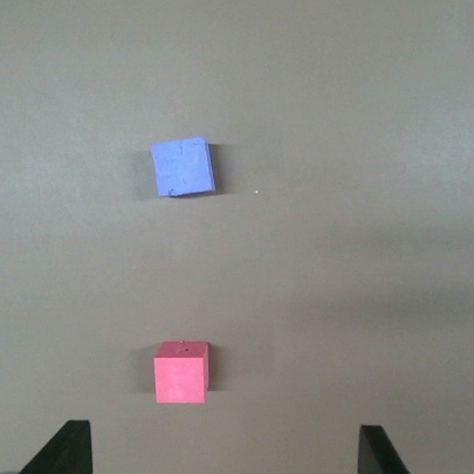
Which of the purple-blue cube at (x=181, y=159) or the red-pink cube at (x=181, y=362) has the larger y coordinate if y increases upward in the image?
=> The purple-blue cube
Suppose the image is mirrored top-to-bottom; is the red-pink cube at (x=181, y=362) then positioned higher in it than the purple-blue cube at (x=181, y=159)?
=> Yes
